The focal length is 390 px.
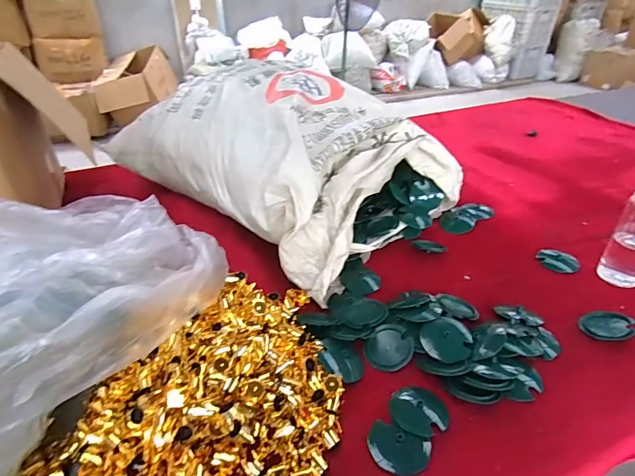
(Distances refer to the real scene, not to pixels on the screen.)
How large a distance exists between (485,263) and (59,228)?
767mm

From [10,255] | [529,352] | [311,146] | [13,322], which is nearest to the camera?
[13,322]

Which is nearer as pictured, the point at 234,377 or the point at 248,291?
the point at 234,377

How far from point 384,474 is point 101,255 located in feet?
1.56

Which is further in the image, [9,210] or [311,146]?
[311,146]

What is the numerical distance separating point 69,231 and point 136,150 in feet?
1.75

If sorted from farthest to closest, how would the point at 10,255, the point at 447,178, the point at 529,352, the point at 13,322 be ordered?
1. the point at 447,178
2. the point at 529,352
3. the point at 10,255
4. the point at 13,322

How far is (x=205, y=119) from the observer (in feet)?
2.84

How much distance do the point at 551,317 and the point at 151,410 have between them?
2.086 feet

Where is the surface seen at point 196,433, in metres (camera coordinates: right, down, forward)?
(-0.149, 0.240, 0.483)

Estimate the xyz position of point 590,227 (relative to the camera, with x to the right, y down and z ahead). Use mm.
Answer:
(635, -25, 913)

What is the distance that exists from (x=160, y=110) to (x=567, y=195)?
106.6 cm

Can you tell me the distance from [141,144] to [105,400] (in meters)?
0.73

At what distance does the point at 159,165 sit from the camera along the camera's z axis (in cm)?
100.1

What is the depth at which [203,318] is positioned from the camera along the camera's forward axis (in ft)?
2.05

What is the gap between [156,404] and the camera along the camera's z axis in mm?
497

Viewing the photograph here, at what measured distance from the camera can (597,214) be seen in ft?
3.04

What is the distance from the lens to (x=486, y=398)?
0.53 metres

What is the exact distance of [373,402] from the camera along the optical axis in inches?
21.14

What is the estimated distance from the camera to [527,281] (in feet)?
2.56

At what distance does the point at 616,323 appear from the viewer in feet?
2.07

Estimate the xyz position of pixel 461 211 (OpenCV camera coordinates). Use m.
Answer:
(0.357, -0.066, 0.975)
